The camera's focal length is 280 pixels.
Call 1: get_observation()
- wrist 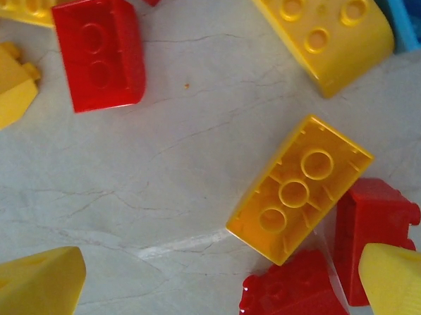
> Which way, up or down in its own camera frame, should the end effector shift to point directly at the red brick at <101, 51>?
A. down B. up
B. up
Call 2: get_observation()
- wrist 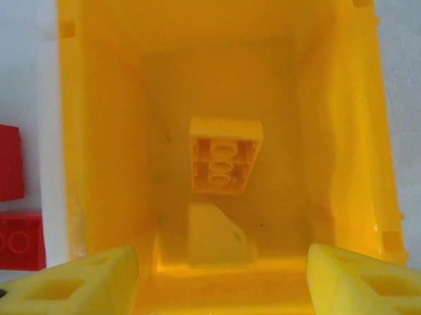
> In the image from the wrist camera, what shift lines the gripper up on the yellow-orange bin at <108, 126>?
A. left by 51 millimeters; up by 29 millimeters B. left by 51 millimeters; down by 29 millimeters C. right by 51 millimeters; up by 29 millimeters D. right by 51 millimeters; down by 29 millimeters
A. left by 51 millimeters; up by 29 millimeters
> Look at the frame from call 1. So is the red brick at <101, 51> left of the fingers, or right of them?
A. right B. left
B. left
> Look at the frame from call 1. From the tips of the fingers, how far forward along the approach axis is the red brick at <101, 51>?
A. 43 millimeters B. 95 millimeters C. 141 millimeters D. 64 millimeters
D. 64 millimeters
